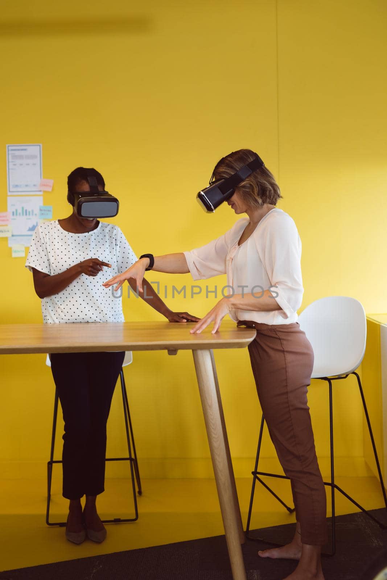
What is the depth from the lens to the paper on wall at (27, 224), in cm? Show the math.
Edges: (26, 195), (26, 246)
Physical size parallel to the image plane ~ 29.9 cm
Apparent size = 246 - 195 = 51 px
Focal length ~ 530 px
Distance = focal length * physical size / apparent size = 530 * 29.9 / 51 = 310.7 cm
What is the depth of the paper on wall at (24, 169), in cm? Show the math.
Edges: (24, 144), (24, 194)
Physical size parallel to the image plane ~ 29.3 cm
Apparent size = 194 - 144 = 50 px
Distance = focal length * physical size / apparent size = 530 * 29.3 / 50 = 310.6 cm
